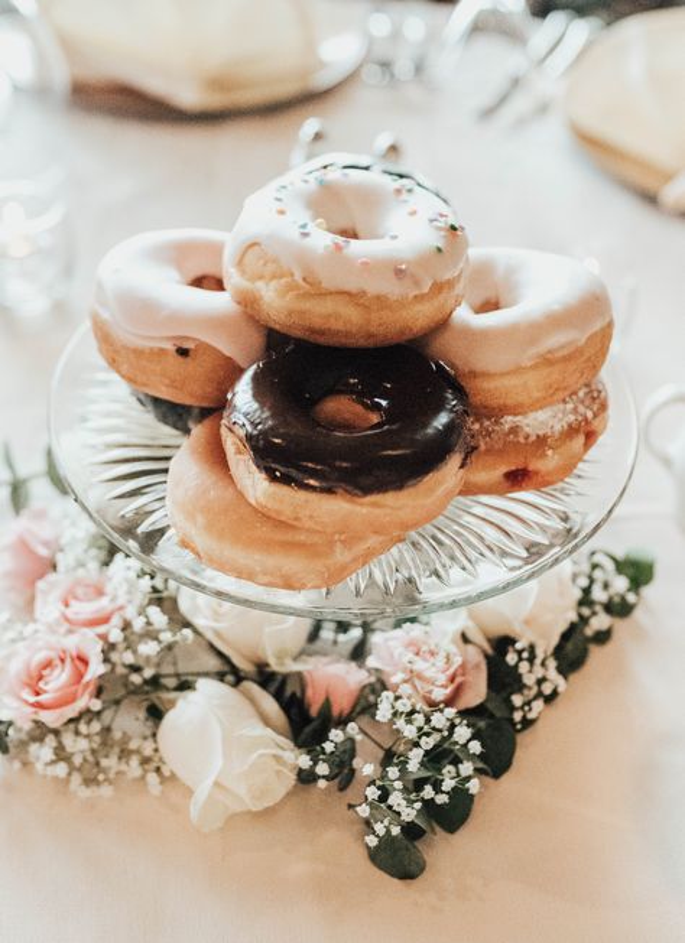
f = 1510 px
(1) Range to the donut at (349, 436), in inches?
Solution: 21.6
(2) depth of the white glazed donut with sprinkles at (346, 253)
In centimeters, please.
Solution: 56.9
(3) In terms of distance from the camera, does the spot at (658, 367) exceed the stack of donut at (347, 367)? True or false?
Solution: true
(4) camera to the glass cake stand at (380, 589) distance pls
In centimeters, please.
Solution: 57.9
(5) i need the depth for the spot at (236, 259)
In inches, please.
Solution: 23.1
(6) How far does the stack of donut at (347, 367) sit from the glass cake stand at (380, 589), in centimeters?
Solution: 8.6
